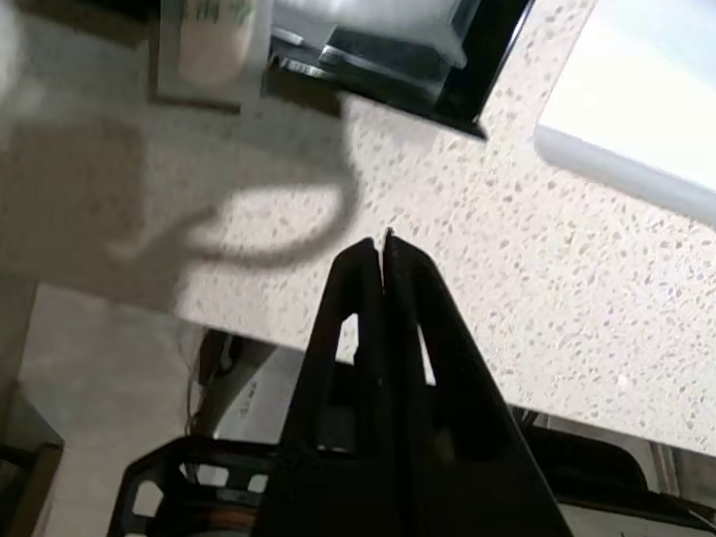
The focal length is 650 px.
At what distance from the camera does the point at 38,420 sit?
1.191m

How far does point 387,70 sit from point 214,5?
6.9cm

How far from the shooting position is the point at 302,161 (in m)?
0.288

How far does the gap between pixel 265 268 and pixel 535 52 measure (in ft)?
0.504

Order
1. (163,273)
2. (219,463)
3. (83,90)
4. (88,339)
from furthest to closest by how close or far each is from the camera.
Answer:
(88,339), (219,463), (163,273), (83,90)

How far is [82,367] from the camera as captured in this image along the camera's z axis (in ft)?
3.832

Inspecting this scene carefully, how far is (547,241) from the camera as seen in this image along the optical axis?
32.4cm

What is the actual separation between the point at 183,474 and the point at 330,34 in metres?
0.309

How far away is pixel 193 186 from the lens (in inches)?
11.18

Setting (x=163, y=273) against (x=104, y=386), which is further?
(x=104, y=386)

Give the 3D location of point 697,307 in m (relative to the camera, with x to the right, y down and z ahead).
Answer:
(0.183, 0.021, 0.355)

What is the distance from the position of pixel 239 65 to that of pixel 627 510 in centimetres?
50.6

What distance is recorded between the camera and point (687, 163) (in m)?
0.472

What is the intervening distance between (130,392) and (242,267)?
39.57 inches

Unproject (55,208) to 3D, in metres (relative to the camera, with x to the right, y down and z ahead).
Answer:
(-0.132, -0.026, 0.277)

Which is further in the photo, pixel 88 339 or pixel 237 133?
pixel 88 339

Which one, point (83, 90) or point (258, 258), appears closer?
point (83, 90)

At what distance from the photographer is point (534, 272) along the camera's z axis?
1.084ft

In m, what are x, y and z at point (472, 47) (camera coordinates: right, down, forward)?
(0.043, -0.083, 0.248)

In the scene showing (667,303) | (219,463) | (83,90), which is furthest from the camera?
(219,463)

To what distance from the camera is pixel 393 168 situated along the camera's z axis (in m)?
0.296

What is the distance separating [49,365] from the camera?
1.154 meters

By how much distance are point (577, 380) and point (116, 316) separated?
0.959 metres
